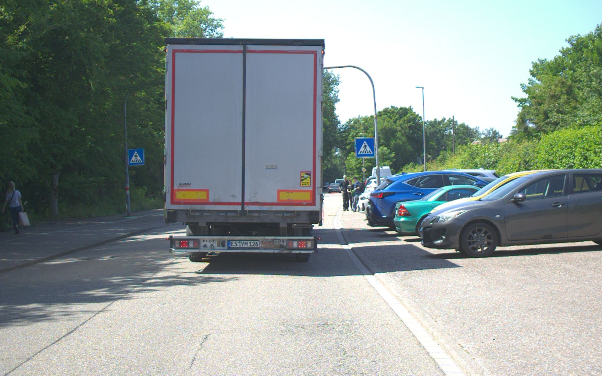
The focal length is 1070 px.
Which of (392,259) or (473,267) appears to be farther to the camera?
(392,259)

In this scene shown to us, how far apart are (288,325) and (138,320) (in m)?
1.89

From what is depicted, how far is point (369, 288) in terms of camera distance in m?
15.8

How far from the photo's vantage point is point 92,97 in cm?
5057

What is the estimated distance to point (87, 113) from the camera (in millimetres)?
42564

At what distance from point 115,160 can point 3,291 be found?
126ft

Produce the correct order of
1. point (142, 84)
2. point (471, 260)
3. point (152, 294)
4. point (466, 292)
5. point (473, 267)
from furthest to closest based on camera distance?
point (142, 84) → point (471, 260) → point (473, 267) → point (152, 294) → point (466, 292)

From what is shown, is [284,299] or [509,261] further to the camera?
[509,261]

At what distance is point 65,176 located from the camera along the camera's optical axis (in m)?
47.2

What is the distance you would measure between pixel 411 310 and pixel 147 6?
121 ft

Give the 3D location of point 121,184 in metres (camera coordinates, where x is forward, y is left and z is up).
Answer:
(57.62, 9.51, 0.00)

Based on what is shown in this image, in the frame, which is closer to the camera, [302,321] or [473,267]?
[302,321]

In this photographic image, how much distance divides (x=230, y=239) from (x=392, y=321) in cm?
826

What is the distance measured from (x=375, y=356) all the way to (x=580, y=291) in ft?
16.7

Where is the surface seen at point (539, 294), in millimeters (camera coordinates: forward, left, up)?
(13544, -3032, -1383)

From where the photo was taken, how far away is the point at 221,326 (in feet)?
37.8

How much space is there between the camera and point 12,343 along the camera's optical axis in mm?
10802

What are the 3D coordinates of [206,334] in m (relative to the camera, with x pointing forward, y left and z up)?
(10.98, 0.94, -1.52)

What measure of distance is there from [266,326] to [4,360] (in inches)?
115

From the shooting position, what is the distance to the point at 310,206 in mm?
16820

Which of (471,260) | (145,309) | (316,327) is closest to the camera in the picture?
(316,327)

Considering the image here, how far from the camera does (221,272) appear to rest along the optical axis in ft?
61.6

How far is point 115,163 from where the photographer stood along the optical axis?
183ft
